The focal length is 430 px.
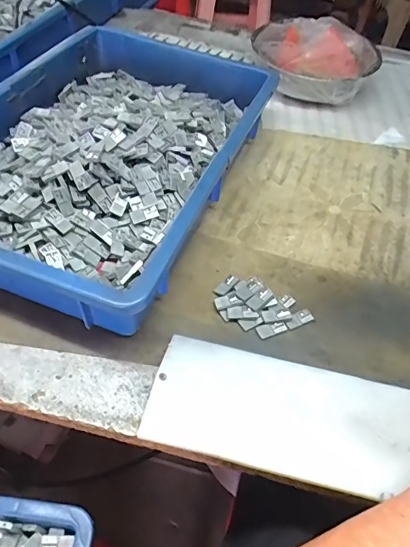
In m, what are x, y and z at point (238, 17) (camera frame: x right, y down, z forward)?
(0.185, -1.404, 2.350)

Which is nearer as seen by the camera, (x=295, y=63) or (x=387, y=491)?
(x=387, y=491)

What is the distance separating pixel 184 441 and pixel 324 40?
2.082ft

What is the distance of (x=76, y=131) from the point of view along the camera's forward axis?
1.522 feet

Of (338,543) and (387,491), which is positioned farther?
(387,491)

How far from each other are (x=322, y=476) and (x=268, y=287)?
0.595 feet

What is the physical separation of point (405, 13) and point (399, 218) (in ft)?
7.111

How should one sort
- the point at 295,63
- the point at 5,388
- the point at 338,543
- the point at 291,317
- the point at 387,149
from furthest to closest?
the point at 295,63 → the point at 387,149 → the point at 291,317 → the point at 5,388 → the point at 338,543

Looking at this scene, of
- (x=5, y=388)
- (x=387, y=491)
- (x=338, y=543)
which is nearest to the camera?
(x=338, y=543)

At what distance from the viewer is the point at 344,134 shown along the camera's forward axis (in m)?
0.649

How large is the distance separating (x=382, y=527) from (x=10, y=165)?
45.8cm

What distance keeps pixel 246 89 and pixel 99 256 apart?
31.4cm

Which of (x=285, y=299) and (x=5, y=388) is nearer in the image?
(x=5, y=388)

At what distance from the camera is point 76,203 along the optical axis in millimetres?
440

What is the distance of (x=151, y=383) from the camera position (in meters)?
0.365

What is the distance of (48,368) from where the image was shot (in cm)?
37.0

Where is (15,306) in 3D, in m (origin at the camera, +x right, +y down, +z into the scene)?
(-0.179, 0.031, 0.404)

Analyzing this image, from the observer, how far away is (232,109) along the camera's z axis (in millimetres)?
612

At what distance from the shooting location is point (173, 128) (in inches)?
19.21

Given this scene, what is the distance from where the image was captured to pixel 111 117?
1.569 feet

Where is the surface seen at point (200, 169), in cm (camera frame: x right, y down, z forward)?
(-0.5, -11.8, 48.4)

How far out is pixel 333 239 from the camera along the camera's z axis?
49.1 centimetres

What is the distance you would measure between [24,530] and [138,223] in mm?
308
